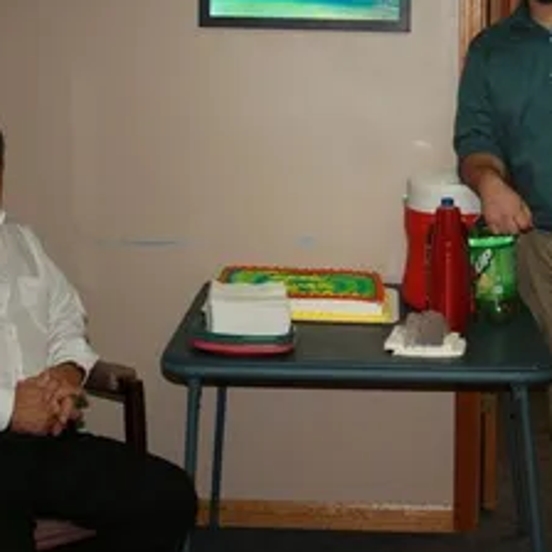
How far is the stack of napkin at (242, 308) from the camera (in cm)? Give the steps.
Edge pixels: (203, 307), (291, 311)
True size: about 17.7 cm
Size in pixels = sqrt((291 - 203)^2 + (311 - 307)^2) = 88 px
Focal length: about 1330 px
Distance = focal length * true size / size in pixels = 1330 * 17.7 / 88 = 267.5 cm
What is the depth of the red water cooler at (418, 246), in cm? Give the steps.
Edge pixels: (433, 169), (431, 306)
True size: about 31.1 cm
Size in pixels = sqrt((433 - 431)^2 + (306 - 169)^2) = 137 px
Distance = focal length * true size / size in pixels = 1330 * 31.1 / 137 = 301.9 cm
